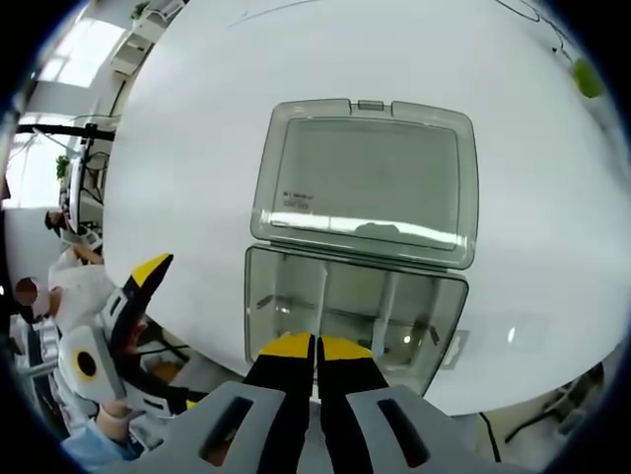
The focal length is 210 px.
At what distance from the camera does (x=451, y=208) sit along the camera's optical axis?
12.2 centimetres

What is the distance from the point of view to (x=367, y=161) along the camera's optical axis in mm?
139

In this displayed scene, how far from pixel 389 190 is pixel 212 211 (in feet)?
0.611

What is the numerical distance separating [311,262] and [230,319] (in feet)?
0.420

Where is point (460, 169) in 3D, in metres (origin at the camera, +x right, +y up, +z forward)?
(0.103, 0.051, 0.116)

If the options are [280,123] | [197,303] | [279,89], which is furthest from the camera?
[197,303]

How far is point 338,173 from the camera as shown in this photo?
0.145 metres

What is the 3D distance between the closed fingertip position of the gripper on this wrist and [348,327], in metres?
0.062

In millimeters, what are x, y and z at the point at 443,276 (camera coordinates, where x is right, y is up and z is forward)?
(80, -21, 113)

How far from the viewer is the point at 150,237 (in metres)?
0.266

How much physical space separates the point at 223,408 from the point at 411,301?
16.0 cm

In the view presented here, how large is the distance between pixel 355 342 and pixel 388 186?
140 millimetres

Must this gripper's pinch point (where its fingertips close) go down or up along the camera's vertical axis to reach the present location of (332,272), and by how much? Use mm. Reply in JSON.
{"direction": "up", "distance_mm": 36}

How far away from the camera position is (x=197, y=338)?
0.817ft

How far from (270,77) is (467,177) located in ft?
0.732

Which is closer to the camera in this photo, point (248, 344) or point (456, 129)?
point (456, 129)

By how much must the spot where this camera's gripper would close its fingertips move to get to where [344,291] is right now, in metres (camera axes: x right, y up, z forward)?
(0.021, 0.018, 0.052)

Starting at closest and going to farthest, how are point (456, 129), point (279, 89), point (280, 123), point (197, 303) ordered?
point (456, 129), point (280, 123), point (279, 89), point (197, 303)

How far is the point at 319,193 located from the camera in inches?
5.87

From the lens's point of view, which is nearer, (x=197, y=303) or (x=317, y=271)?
(x=317, y=271)

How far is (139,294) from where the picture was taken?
5.37 inches

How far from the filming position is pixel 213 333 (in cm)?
23.5

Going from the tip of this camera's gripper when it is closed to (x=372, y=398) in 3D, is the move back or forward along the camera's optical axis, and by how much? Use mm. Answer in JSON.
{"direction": "back", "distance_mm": 72}

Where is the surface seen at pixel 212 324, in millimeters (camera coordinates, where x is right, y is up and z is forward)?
(-135, -107, 233)

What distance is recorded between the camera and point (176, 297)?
25.3 cm

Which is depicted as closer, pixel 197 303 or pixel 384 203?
pixel 384 203

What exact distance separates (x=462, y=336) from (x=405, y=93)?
0.208 m
